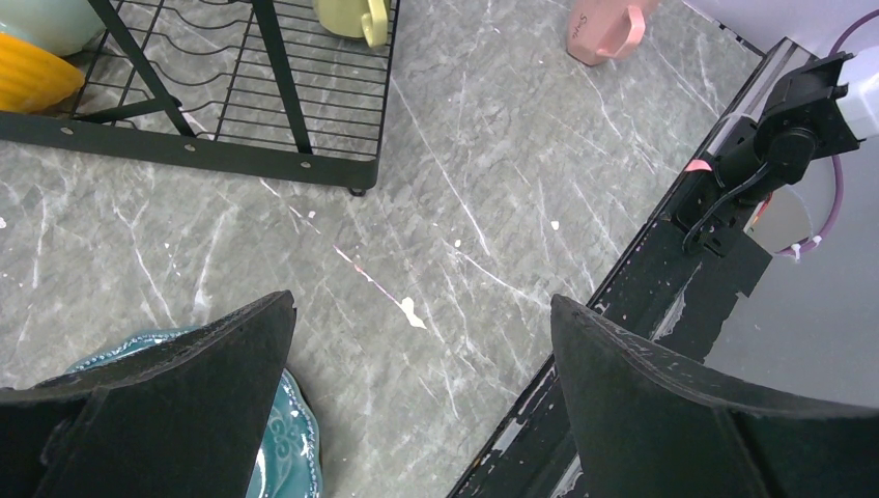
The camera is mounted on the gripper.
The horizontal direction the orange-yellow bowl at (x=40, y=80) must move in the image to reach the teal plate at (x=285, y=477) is right.
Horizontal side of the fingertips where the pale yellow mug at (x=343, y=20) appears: left
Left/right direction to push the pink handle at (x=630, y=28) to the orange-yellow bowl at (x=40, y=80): left.
